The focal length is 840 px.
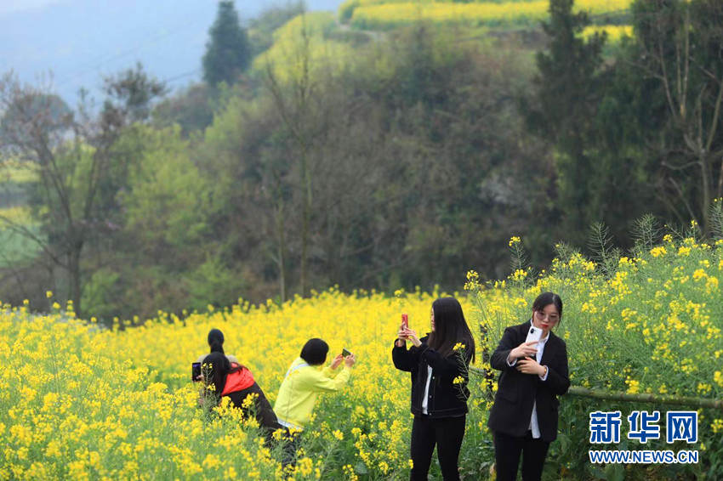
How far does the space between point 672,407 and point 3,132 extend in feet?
105

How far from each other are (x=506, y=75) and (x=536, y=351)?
31.6 m

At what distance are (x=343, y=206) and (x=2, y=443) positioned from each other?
2588 centimetres

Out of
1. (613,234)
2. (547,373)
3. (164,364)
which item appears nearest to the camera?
(547,373)

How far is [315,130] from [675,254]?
2444 cm

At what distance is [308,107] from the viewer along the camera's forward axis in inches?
1193

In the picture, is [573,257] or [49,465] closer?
[49,465]

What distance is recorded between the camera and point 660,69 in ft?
76.6

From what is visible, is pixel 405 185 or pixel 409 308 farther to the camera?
pixel 405 185

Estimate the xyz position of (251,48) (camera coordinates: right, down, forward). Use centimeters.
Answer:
(-772, -1350, 5859)

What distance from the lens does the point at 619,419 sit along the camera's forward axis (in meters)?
5.91

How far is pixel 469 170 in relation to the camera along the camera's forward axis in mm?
32406

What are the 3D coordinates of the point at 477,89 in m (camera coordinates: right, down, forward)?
(4.80, -6.24, 34.59)

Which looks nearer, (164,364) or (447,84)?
(164,364)

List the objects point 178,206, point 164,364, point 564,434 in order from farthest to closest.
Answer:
point 178,206 > point 164,364 > point 564,434

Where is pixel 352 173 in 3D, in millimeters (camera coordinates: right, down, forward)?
(-334, -2495, 31250)

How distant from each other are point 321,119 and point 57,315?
20.6 metres

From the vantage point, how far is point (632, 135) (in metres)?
24.3

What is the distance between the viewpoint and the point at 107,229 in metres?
37.7

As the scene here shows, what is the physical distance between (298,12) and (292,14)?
5.99 feet

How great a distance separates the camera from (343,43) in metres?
52.7

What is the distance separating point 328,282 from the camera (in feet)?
101

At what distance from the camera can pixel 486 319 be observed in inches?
285
